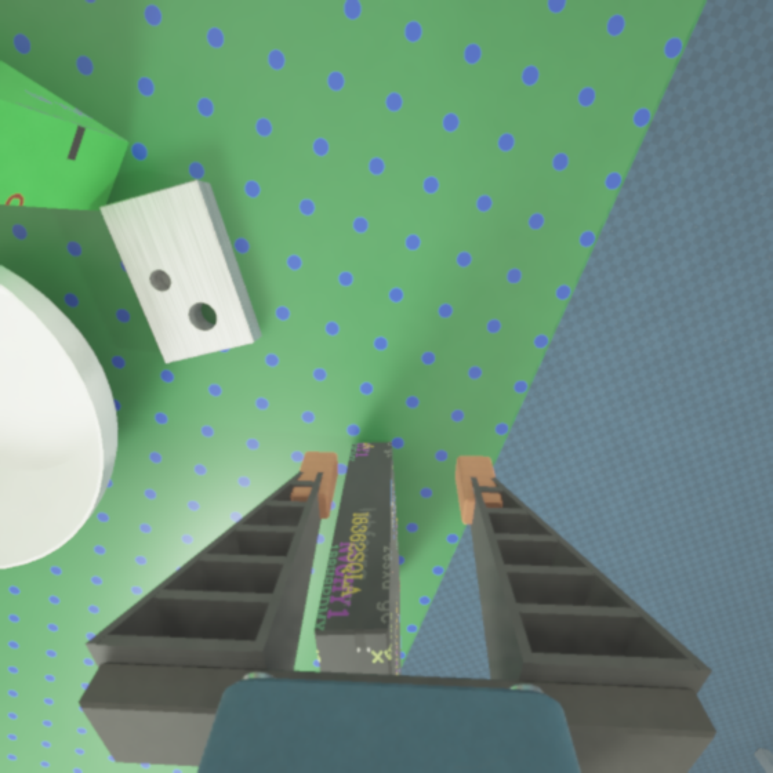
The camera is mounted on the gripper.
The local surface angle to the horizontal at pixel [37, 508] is 49 deg.
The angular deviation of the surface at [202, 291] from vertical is 90 deg.
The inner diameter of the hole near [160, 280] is 0.9 cm.
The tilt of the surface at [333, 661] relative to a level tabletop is 0 deg.
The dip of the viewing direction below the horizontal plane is 70 deg.
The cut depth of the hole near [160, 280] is 1.1 cm.
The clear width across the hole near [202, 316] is 1.2 cm.
